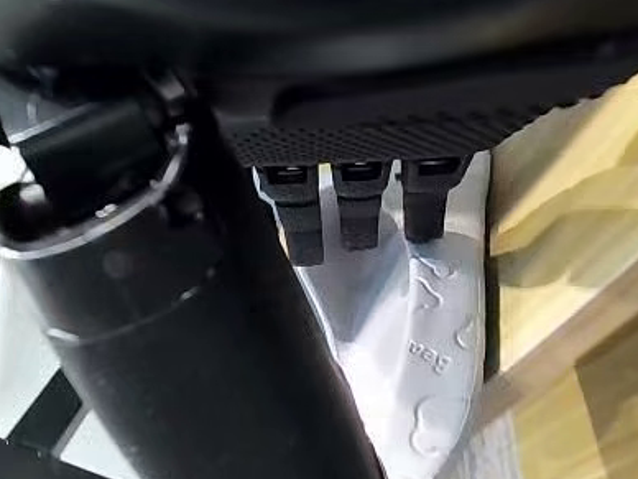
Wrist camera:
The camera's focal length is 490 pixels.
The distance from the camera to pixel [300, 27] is 48 mm.
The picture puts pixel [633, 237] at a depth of 134 mm.
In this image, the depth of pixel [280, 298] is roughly 65 mm.
